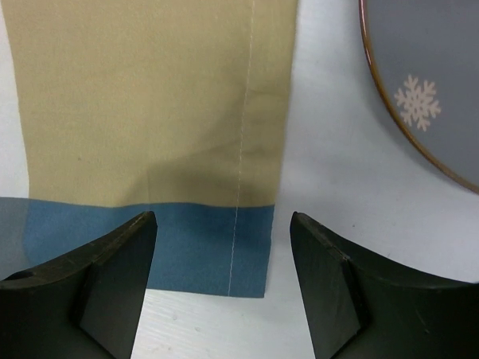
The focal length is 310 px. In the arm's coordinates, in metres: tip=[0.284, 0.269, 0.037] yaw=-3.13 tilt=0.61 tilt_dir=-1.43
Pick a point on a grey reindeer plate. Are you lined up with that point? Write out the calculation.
Grey reindeer plate: pixel (419, 28)
Spot straight below the gripper: (228, 196)
Error right in the picture ≈ 0.089 m
Error up in the picture ≈ 0.085 m
Picture right, in the arm's axes = (cos(yaw), sin(yaw)) = (cos(-3.13), sin(-3.13)) = (-1.000, -0.012)
Picture up, in the arm's axes = (-sin(yaw), cos(yaw)) = (0.012, -1.000)
Move = error right × picture right + error up × picture up = 0.089 × (-1.000, -0.012) + 0.085 × (0.012, -1.000) = (-0.088, -0.086) m
Goal = tip + move = (0.284, 0.269) + (-0.088, -0.086) = (0.196, 0.183) m
Distance to move = √((-0.088)² + (-0.086)²) = 0.123 m
Lined up (within 0.02 m)? 0.123 ≥ 0.02, so no
